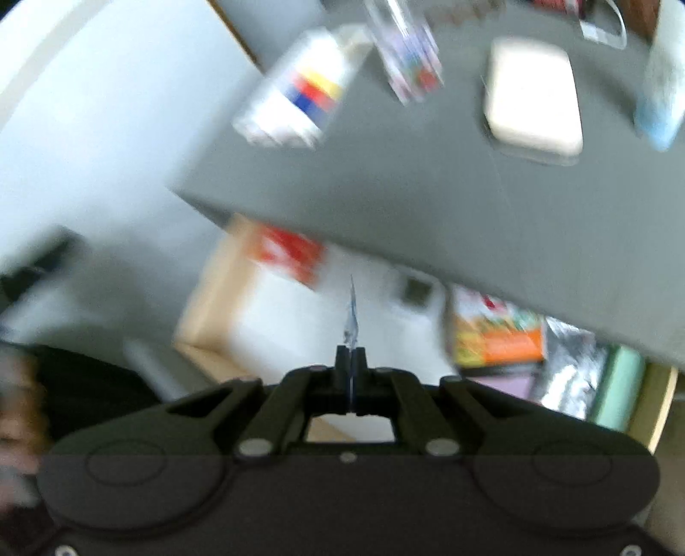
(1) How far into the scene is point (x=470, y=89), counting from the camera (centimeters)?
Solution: 18.0 cm.
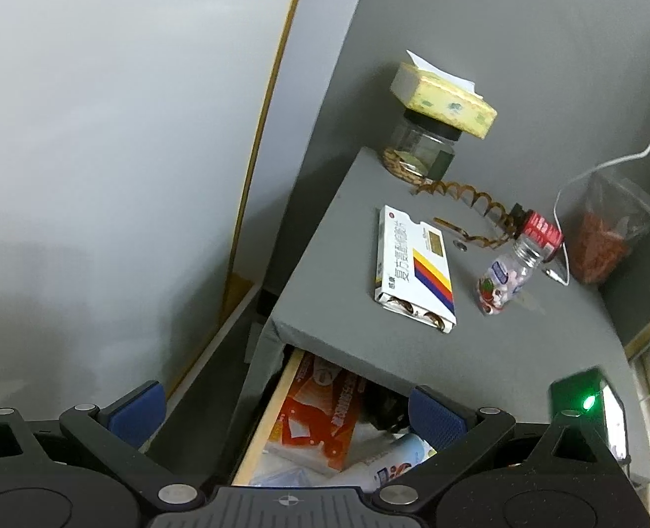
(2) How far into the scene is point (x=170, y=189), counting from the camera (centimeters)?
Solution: 30.4 cm.
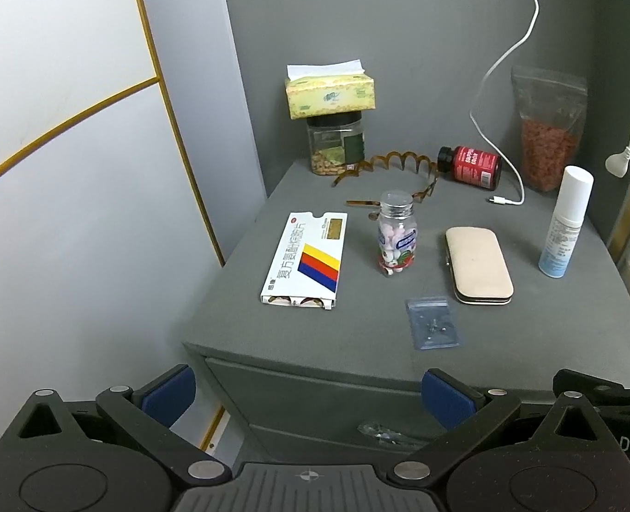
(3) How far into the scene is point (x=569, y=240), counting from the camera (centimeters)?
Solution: 28.1 cm.
